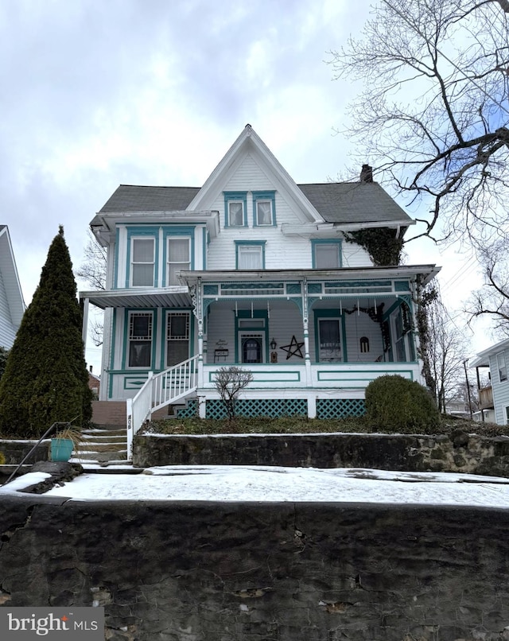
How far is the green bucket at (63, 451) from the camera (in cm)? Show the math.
Edge pixels: (62, 438), (62, 462)
Real size ~ 31.9 cm
Size in pixels = 462 - 438 = 24 px
Focal length ~ 490 px
Depth = focal length * real size / size in pixels = 490 * 31.9 / 24 = 651.3 cm
